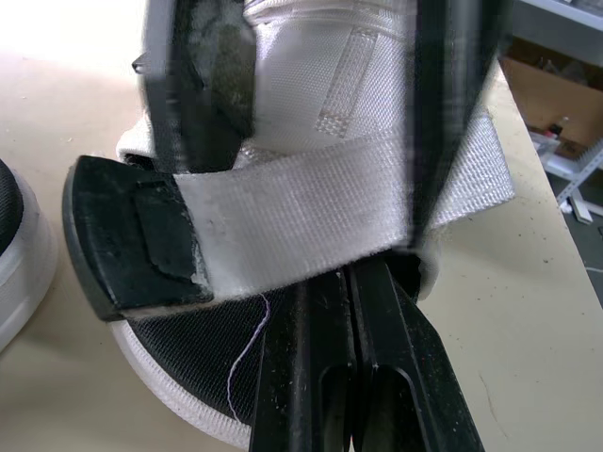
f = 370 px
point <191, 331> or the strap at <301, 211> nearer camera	the strap at <301, 211>
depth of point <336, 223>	0.062 meters
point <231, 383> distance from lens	0.090 meters
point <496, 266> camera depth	0.168 meters
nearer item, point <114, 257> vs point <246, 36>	point <114, 257>
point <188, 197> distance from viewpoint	0.057 meters
